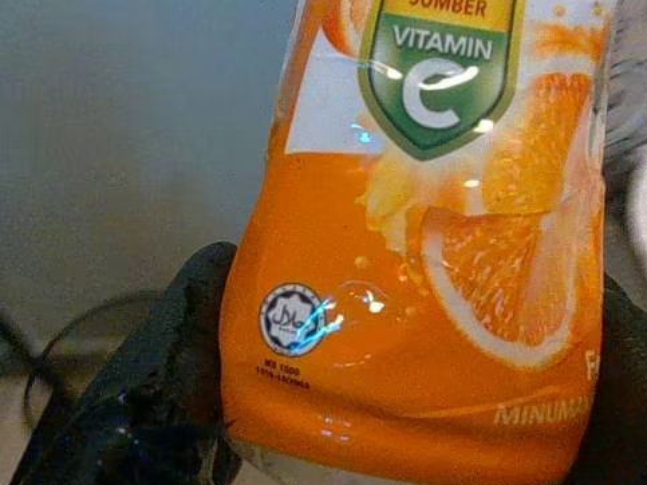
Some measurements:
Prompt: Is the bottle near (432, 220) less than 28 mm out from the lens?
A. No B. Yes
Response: A.

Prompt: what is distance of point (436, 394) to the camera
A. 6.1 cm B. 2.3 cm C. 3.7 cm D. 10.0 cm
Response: A.

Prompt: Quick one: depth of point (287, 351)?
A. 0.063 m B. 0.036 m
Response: A.

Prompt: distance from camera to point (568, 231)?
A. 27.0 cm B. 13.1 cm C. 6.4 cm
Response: C.

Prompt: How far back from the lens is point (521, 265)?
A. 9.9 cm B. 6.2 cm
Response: B.

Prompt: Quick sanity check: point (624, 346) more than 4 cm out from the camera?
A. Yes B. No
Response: A.

